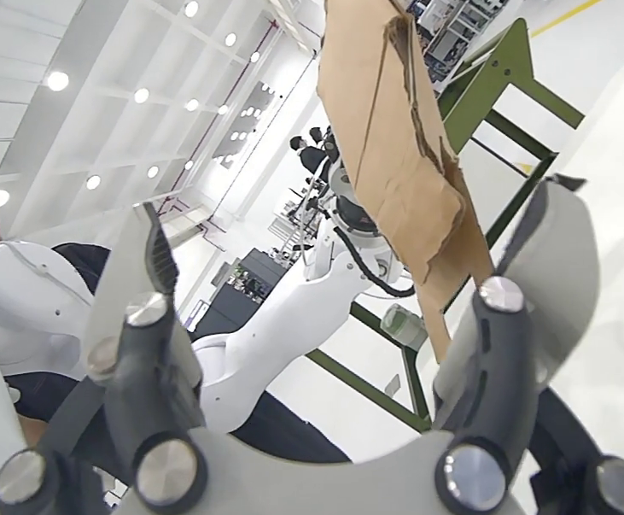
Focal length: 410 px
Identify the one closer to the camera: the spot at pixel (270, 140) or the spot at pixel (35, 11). spot at pixel (35, 11)
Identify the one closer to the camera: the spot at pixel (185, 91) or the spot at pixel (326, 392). spot at pixel (326, 392)
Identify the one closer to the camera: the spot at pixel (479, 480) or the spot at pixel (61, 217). spot at pixel (479, 480)
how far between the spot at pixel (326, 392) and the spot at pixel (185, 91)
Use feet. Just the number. 14
